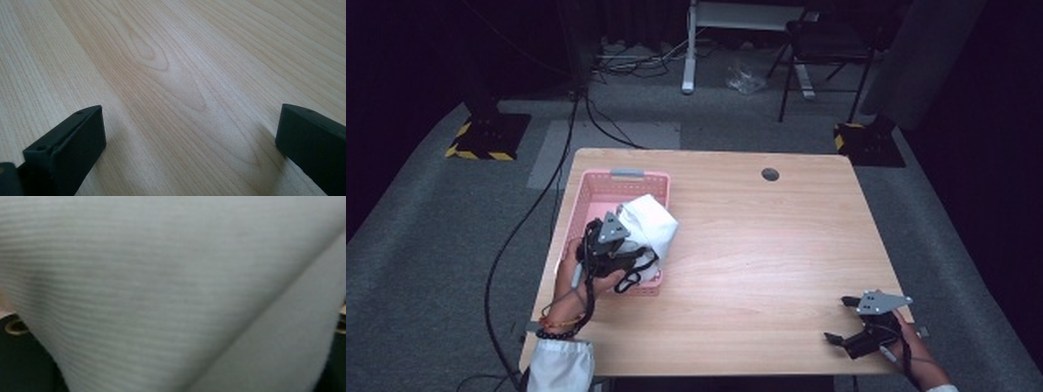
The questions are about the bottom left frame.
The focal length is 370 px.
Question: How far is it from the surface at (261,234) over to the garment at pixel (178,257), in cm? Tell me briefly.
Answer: I get 1.2 cm.

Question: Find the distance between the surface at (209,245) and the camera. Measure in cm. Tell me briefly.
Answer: It's 5.2 cm away.

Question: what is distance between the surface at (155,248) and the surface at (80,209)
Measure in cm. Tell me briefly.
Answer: Close to 1.3 cm.

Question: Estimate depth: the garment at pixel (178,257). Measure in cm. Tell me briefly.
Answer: 5.2 cm, roughly.

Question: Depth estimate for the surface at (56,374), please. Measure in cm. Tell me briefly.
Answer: Maybe 6.8 cm.

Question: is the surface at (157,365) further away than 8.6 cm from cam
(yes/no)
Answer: No

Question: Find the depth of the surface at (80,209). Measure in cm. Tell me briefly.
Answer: 5.4 cm from the camera.

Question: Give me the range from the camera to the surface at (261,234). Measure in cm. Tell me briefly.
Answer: I'd say 5.2 cm.

